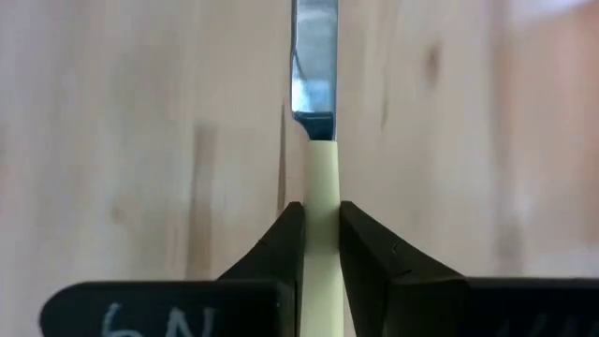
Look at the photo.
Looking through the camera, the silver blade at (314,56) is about 10.3 cm away.
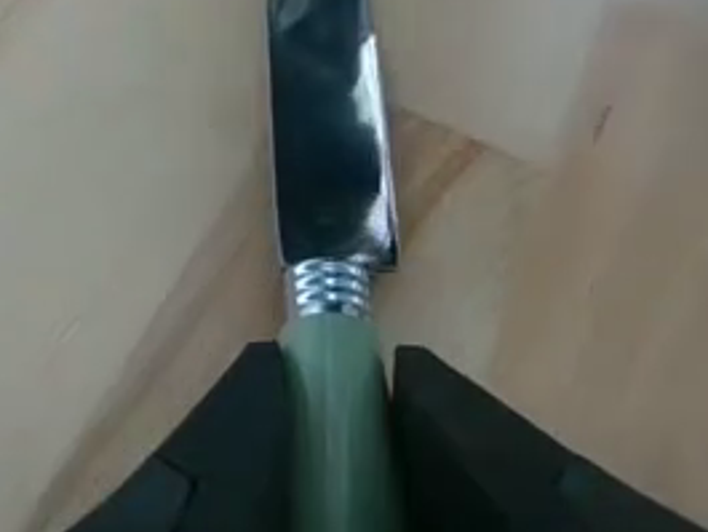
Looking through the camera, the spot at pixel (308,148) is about 12.4 cm away.
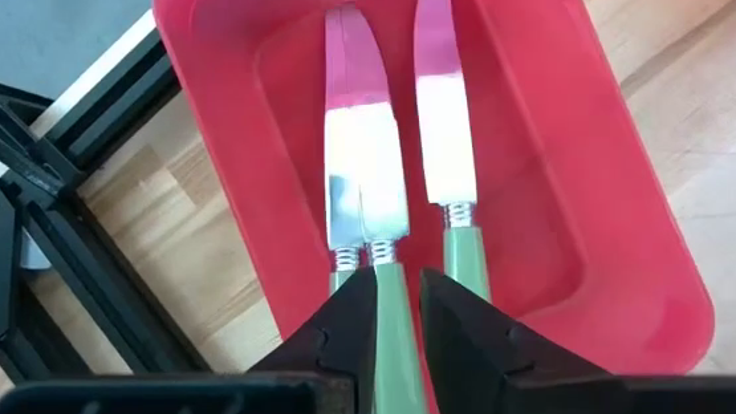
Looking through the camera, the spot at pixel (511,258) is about 19.5 cm away.
